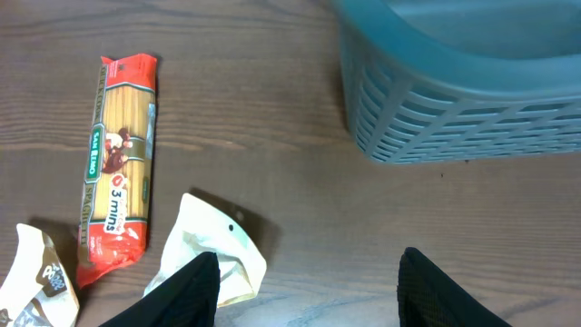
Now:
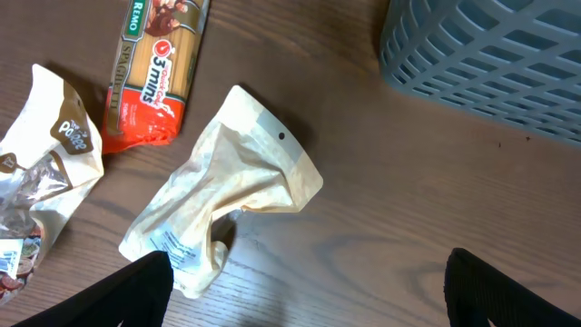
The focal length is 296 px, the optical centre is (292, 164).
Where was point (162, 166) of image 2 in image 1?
[136, 283]
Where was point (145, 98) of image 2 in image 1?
[108, 228]
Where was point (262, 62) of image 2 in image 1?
[207, 165]
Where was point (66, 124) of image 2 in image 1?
[49, 268]
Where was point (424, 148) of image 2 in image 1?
[371, 198]
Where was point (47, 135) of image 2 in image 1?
[33, 283]
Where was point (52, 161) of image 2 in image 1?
[33, 308]
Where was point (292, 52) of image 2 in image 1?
[230, 149]
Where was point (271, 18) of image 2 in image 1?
[207, 127]
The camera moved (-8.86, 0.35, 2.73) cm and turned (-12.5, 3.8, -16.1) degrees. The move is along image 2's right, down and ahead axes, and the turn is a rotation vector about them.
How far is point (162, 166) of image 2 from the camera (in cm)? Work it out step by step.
Match in image 1: (136, 283)
Lens distortion: small
With the camera's turn undone = (136, 283) rotated by (12.5, -3.8, 16.1) degrees = (100, 168)
Parallax in x = 100 - 162 = -62 px
Pixels from centre = 100 - 292 = -192 px
Depth = (focal length × move right - pixels from centre × move ahead) / parallax = (296 × (-8.86) - (-192) × 2.73) / (-62) = (-2622.56 - (-524.16)) / (-62) = -2098.4 / (-62) = 33.8 cm
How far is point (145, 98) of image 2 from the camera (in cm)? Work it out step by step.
Match in image 1: (108, 228)
Lens distortion: small
With the camera's turn undone = (108, 228) rotated by (12.5, -3.8, 16.1) degrees = (79, 106)
Parallax in x = 79 - 145 = -66 px
Pixels from centre = 79 - 292 = -213 px
Depth = (focal length × move right - pixels from centre × move ahead) / parallax = (296 × (-8.86) - (-213) × 2.73) / (-66) = (-2622.56 - (-581.49)) / (-66) = -2041.07 / (-66) = 30.9 cm
